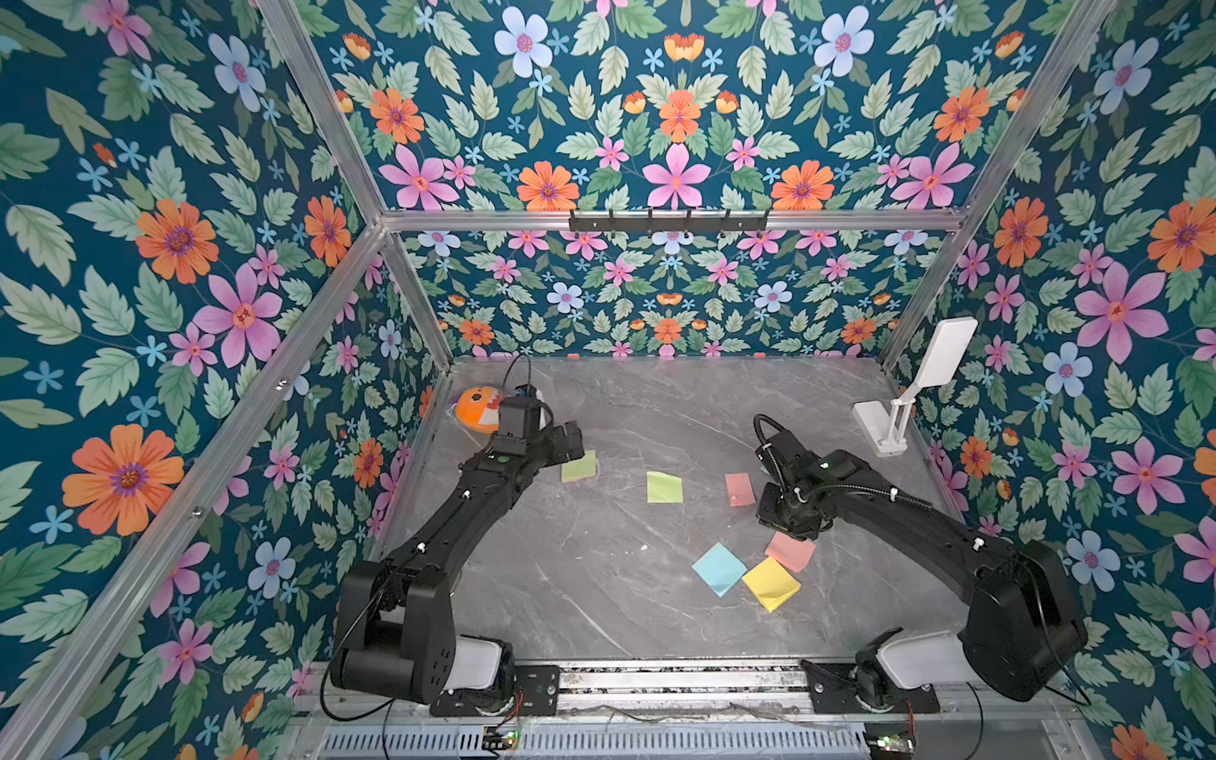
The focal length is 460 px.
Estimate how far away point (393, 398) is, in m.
1.038
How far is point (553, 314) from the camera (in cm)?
115.5
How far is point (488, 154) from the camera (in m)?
0.859
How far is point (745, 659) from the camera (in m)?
0.794
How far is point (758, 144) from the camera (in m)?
0.848
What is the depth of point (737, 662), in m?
0.789
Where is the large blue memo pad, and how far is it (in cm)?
(720, 568), 88.2 cm
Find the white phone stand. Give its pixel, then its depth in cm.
(885, 435), 101.3 cm
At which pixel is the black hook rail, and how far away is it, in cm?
(581, 221), 93.6 cm
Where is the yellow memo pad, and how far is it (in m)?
(771, 584), 0.858 m
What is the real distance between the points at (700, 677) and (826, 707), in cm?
19.9
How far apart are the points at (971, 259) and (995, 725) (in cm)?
86.0
